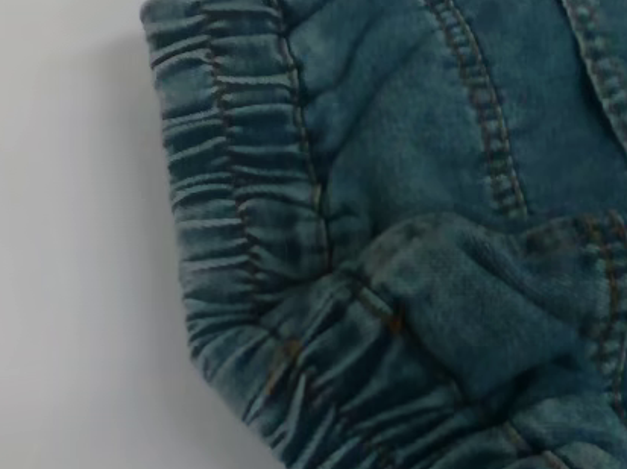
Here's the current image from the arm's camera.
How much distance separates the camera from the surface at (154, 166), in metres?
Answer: approximately 0.379 metres
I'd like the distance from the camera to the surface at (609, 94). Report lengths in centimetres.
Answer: approximately 36.8 centimetres
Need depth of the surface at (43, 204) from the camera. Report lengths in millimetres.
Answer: approximately 374 millimetres
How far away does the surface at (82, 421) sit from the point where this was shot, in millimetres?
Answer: approximately 338 millimetres
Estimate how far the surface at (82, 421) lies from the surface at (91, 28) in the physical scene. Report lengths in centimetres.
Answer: approximately 17.2 centimetres
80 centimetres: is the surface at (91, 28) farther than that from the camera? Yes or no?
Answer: no
